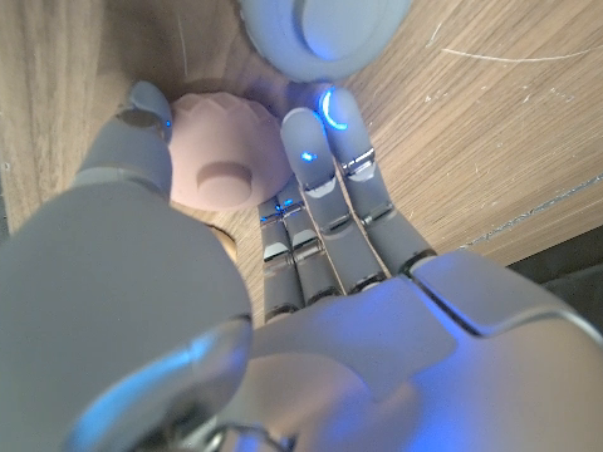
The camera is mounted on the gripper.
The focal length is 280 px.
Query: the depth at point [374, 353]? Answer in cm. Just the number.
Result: 6.3
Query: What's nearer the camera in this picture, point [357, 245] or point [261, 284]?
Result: point [357, 245]
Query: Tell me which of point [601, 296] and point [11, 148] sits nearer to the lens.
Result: point [11, 148]
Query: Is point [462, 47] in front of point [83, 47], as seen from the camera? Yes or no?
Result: No
